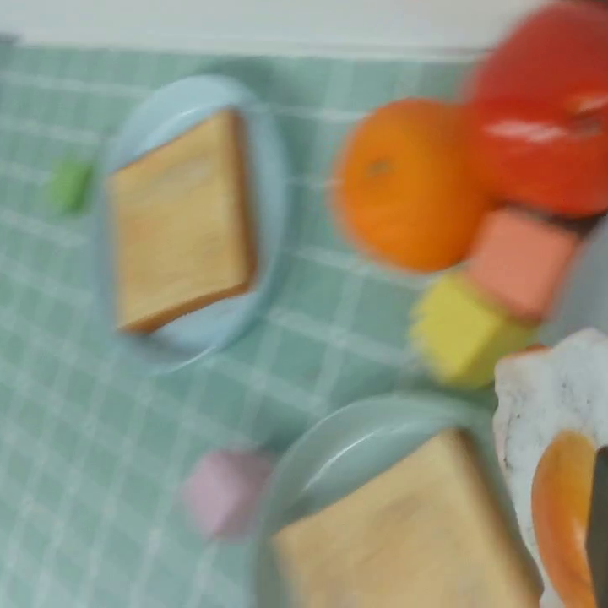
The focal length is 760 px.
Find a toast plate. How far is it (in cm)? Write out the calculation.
Position in the image: (201, 332)
Endpoints: (190, 77), (190, 361)
Size in the image = 361 - 77 = 284 px
True size ≈ 18.8 cm
Distance = focal length · true size / size in the image = 760 · 18.8 / 284 = 50.3 cm
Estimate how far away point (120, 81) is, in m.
0.590
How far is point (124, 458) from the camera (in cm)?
51.6
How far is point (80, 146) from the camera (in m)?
0.616
